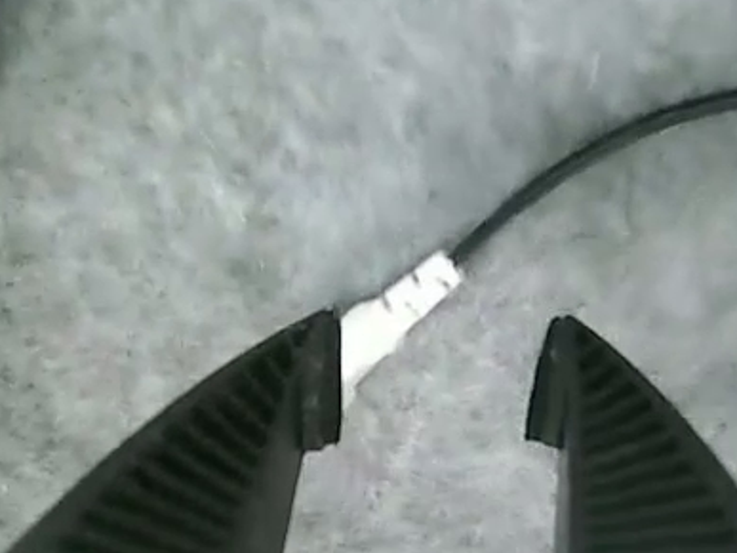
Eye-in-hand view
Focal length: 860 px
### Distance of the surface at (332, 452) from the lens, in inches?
7.5 in.

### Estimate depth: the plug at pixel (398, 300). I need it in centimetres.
17.1 cm.

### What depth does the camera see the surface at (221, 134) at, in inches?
6.2 in.

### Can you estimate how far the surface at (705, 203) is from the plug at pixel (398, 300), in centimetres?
6.2 cm.

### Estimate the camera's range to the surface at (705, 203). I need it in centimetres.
16.0 cm.

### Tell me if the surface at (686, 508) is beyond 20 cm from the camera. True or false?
False.

